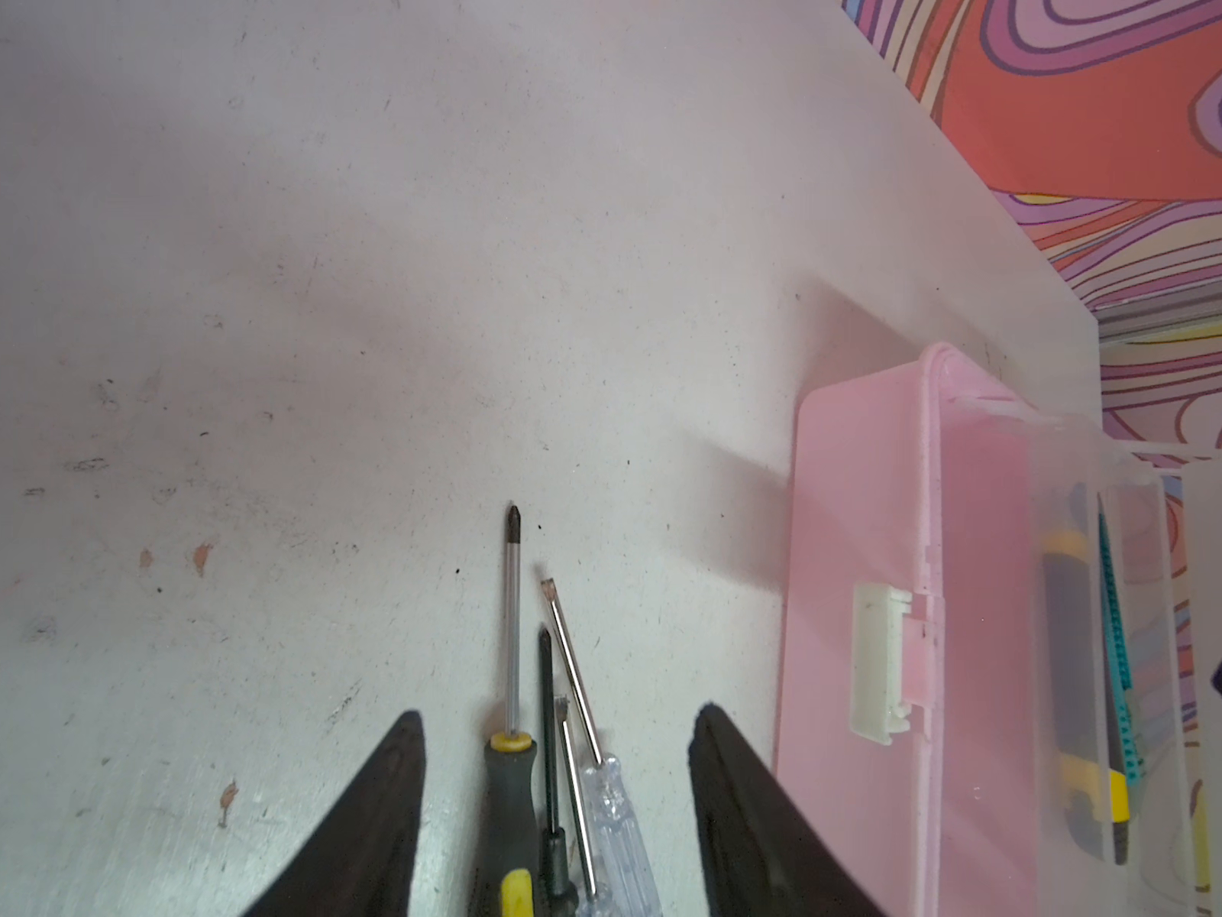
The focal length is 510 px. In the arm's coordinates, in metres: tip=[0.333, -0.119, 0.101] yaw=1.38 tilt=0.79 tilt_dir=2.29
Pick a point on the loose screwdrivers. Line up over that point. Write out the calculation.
Loose screwdrivers: at (510, 793)
Where the gripper would land: (405, 649)
Offset right in the image ≈ 0.032 m
Offset up in the image ≈ -0.045 m
Image right, in the arm's axes = (cos(yaw), sin(yaw)) = (cos(1.38), sin(1.38)) = (0.190, 0.982)
Image up, in the arm's axes = (-sin(yaw), cos(yaw)) = (-0.982, 0.190)
Move = offset right × image right + offset up × image up = 0.032 × (0.190, 0.982) + (-0.045) × (-0.982, 0.190) = (0.050, 0.023) m
Target = tip + move = (0.333, -0.119) + (0.050, 0.023) = (0.383, -0.096) m
Length of the move = √(0.050² + 0.023²) = 0.055 m
Already lined up (within 0.02 m)? 0.055 ≥ 0.02, so no
